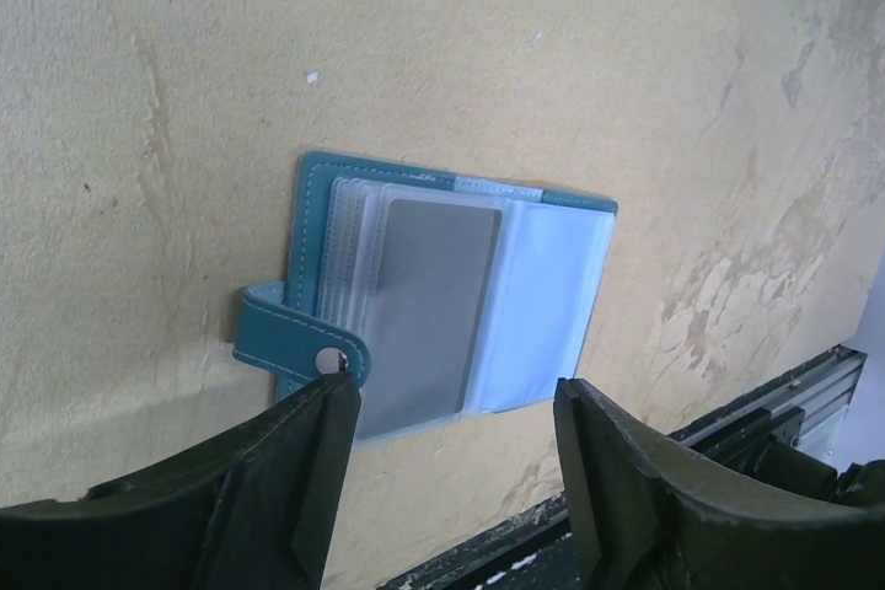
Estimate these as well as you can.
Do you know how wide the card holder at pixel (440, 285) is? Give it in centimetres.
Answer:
Approximately 9.8 centimeters.
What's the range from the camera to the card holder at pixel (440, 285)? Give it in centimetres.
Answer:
Approximately 19.0 centimeters.
